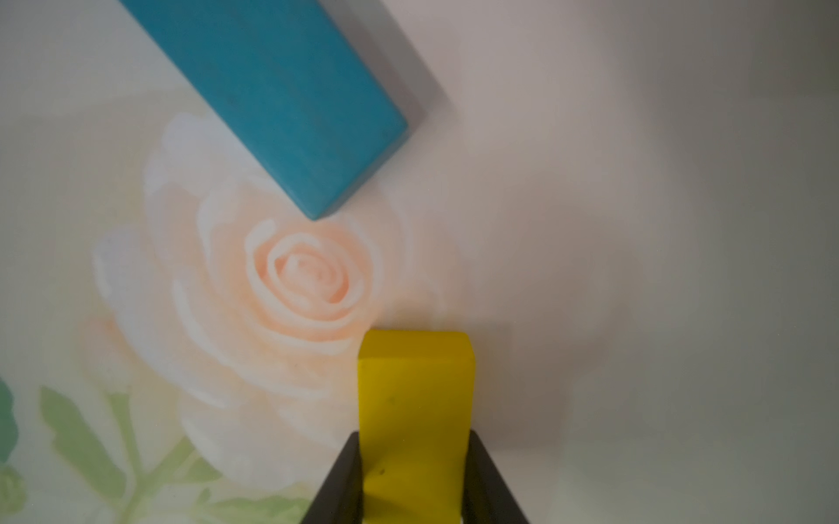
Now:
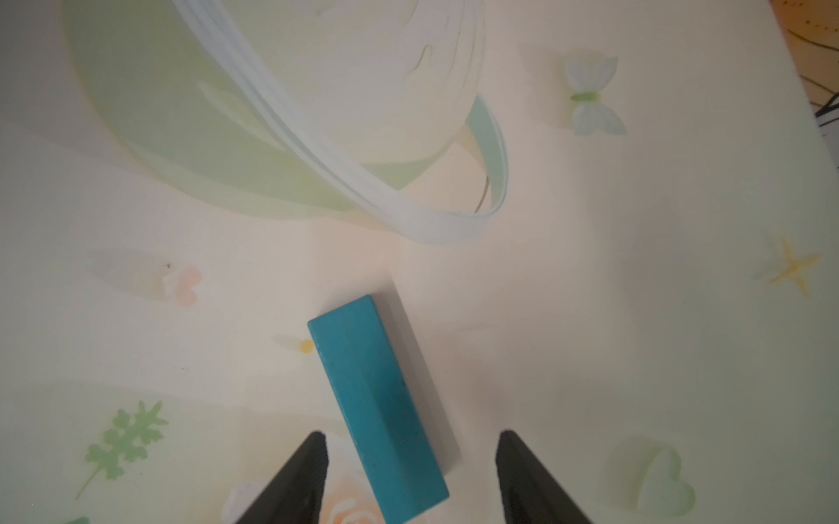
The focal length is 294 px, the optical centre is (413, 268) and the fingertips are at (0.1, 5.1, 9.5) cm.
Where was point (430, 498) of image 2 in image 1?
[370, 139]
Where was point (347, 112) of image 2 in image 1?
out of view
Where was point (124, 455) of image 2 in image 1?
out of view
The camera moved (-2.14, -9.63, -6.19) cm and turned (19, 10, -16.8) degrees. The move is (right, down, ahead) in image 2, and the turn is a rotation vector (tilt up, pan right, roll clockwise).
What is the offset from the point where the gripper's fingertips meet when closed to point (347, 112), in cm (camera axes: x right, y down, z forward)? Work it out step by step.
Same point in image 1: out of view, so can't triangulate
Depth by eye ≈ 14.8 cm
Right of the camera ≈ -3.3 cm
Down from the camera ≈ -7.3 cm
Offset = (right, down, depth) - fingertips = (-3.3, -7.3, 14.8) - (0.1, 5.1, 9.5) = (-3.4, -12.4, 5.3) cm
If I closed now, would that point be between the fingertips? no
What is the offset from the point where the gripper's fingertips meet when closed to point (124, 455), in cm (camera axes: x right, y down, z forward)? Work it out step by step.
Same point in image 1: out of view, so can't triangulate
Depth by eye ≈ 12.9 cm
Right of the camera ≈ -12.7 cm
Down from the camera ≈ 7.7 cm
Offset = (right, down, depth) - fingertips = (-12.7, 7.7, 12.9) - (0.1, 5.1, 9.5) = (-12.8, 2.6, 3.4) cm
If I closed now, would that point be between the fingertips? no
